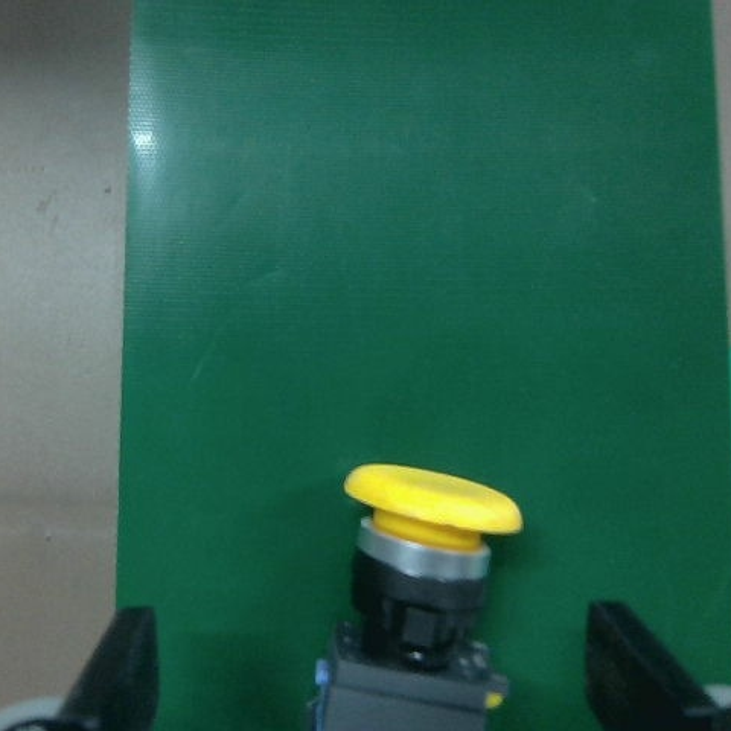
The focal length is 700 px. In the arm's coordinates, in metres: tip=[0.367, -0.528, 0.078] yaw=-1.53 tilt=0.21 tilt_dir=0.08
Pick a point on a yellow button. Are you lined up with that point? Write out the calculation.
Yellow button: at (430, 526)
Where the gripper would land: (369, 625)
Error right in the picture ≈ 0.013 m
Error up in the picture ≈ 0.023 m
Picture right, in the arm's axes = (cos(yaw), sin(yaw)) = (cos(-1.53), sin(-1.53)) = (0.041, -0.999)
Picture up, in the arm's axes = (-sin(yaw), cos(yaw)) = (0.999, 0.041)
Move = error right × picture right + error up × picture up = 0.013 × (0.041, -0.999) + 0.023 × (0.999, 0.041) = (0.024, -0.012) m
Target = tip + move = (0.367, -0.528) + (0.024, -0.012) = (0.391, -0.540) m
Length of the move = √(0.024² + (-0.012)²) = 0.027 m
Lined up (within 0.02 m)? 0.027 ≥ 0.02, so no
